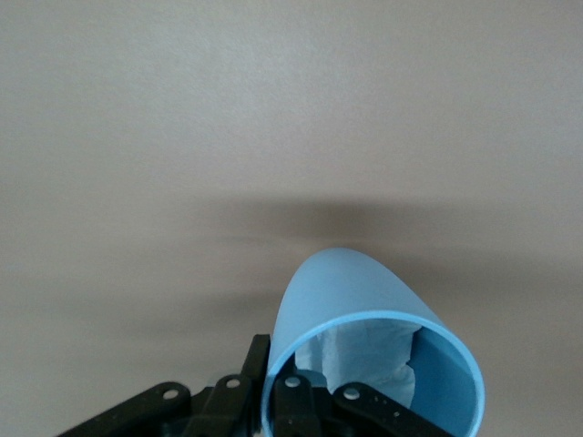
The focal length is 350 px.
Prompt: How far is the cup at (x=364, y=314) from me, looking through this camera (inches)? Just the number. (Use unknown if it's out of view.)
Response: 4.7

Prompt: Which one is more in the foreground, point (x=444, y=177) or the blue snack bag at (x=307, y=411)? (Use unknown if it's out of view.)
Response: unknown

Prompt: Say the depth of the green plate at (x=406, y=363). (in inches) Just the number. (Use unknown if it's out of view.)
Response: unknown

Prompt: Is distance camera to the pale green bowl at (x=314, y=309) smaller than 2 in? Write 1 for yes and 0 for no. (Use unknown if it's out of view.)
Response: unknown

